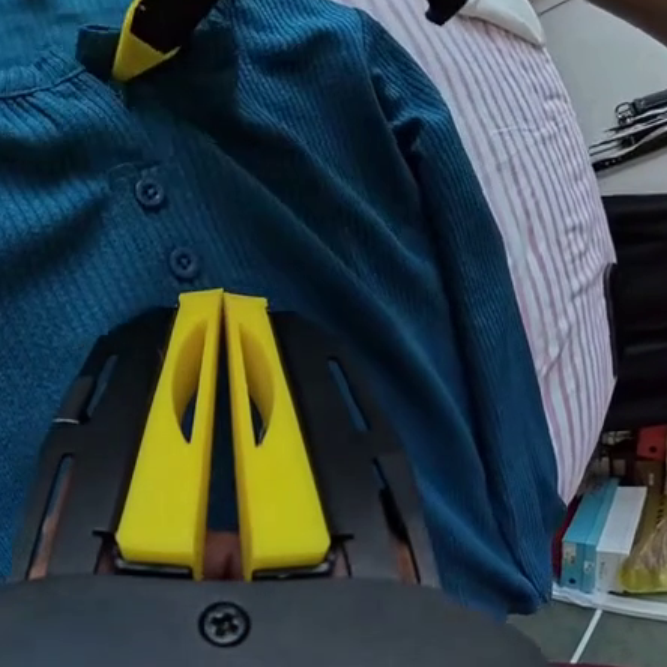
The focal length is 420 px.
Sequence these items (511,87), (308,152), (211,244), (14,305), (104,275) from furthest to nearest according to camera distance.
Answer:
1. (511,87)
2. (308,152)
3. (211,244)
4. (104,275)
5. (14,305)

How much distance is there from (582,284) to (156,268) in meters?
0.740

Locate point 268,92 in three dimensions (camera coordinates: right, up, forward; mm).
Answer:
(-40, 179, 283)

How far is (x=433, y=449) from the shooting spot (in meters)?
0.387

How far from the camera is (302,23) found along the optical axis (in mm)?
299

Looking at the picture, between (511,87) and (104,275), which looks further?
(511,87)

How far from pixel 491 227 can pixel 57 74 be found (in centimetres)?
40.0

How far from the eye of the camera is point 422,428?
1.230ft

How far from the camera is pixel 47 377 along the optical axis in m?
0.171

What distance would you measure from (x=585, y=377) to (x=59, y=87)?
0.827 m

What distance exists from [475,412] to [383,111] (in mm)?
299

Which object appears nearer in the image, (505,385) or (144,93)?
(144,93)

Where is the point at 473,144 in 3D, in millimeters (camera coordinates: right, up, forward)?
(189, 229, 506)

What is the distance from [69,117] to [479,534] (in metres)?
0.520

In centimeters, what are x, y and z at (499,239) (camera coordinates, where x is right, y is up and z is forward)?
(17.8, 9.3, 43.6)

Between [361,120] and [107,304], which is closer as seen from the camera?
[107,304]

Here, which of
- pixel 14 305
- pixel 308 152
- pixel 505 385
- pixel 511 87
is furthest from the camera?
pixel 511 87

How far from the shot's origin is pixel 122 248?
20.2 cm

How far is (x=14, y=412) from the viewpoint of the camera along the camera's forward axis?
15.8cm

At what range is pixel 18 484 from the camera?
15.5 centimetres

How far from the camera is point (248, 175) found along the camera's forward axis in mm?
255

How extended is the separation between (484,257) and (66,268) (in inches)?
14.60

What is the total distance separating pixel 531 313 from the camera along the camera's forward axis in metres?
0.564
